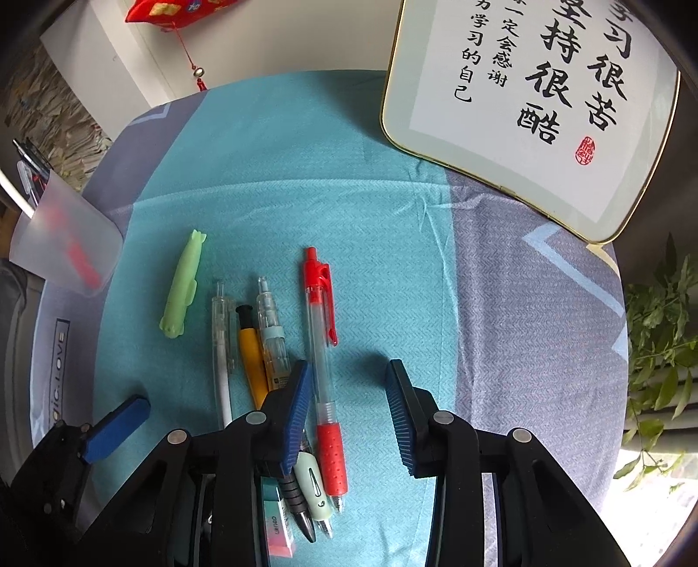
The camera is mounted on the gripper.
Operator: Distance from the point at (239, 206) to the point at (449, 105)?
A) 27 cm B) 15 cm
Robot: B) 15 cm
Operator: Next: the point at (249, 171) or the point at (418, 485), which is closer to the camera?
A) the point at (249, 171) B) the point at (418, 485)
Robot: B) the point at (418, 485)
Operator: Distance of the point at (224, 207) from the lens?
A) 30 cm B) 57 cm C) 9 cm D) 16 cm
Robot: D) 16 cm
